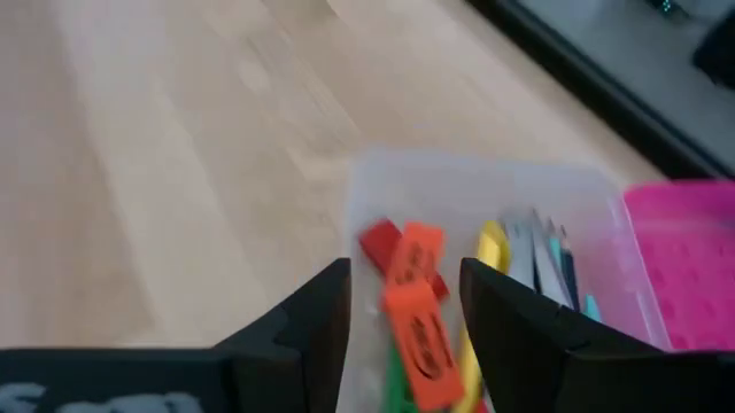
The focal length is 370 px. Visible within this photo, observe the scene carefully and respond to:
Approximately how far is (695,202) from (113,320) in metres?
0.289

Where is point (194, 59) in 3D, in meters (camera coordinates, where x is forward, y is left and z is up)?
(0.256, 0.121, 0.104)

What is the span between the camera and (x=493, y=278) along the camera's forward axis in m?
0.089

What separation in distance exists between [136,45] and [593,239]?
1.027 feet

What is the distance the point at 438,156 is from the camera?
0.230 metres

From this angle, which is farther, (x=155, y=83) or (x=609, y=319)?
(x=155, y=83)

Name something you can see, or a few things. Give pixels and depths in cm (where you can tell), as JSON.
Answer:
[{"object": "red eraser", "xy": [379, 242], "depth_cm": 18.4}, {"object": "clear plastic box", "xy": [482, 189]}]

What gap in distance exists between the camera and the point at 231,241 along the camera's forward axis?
0.619 feet

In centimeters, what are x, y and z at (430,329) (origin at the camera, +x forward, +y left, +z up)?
(15.0, -2.5, -4.9)

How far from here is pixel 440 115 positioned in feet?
0.817

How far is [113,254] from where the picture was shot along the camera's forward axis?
0.590 ft

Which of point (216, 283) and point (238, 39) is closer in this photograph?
point (216, 283)

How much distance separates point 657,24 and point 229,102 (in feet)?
8.215

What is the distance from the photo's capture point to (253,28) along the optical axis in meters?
0.279

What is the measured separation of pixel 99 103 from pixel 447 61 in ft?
0.775

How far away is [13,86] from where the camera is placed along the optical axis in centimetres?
22.8

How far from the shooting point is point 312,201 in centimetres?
20.6

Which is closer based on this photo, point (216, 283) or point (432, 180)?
point (216, 283)
